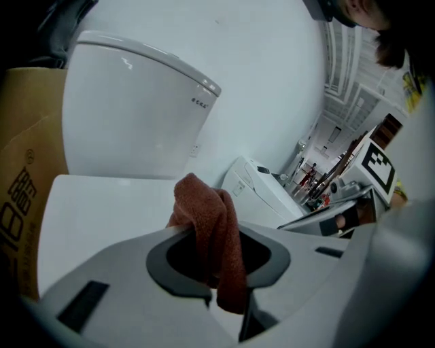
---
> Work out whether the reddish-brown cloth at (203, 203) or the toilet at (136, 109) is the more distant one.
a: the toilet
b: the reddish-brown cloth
a
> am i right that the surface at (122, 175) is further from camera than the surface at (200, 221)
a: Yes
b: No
a
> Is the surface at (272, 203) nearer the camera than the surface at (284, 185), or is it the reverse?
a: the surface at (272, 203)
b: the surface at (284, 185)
a
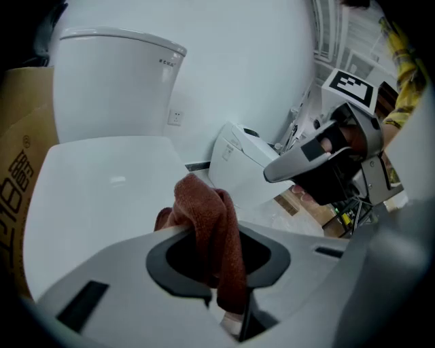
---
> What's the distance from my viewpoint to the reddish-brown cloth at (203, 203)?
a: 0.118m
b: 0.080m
b
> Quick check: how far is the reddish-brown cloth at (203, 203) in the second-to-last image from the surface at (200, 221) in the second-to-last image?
0.014m.
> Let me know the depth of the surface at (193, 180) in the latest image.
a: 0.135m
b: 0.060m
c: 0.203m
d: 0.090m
d
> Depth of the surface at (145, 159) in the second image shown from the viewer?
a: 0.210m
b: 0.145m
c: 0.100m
a
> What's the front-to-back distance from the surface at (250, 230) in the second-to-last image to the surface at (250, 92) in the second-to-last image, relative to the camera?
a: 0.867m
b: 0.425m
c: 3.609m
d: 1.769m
b
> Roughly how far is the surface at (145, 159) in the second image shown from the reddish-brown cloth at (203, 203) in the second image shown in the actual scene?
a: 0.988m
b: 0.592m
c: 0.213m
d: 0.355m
c
